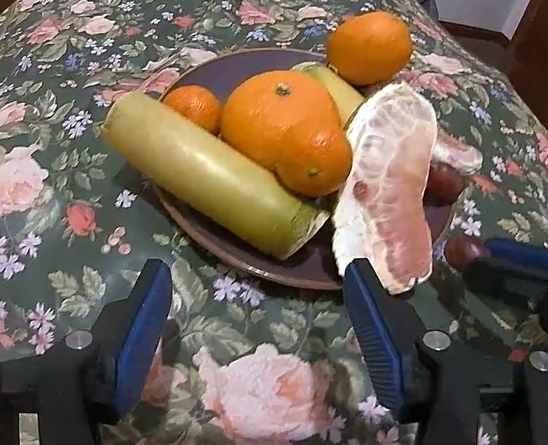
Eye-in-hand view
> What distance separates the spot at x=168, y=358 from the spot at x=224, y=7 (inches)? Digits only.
15.1
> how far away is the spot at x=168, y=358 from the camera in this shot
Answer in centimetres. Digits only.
15.1
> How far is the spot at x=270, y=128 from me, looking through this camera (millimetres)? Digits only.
176
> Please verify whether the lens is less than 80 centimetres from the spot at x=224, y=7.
yes
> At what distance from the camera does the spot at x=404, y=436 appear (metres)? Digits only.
0.139
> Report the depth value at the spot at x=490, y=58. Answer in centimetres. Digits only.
173.1
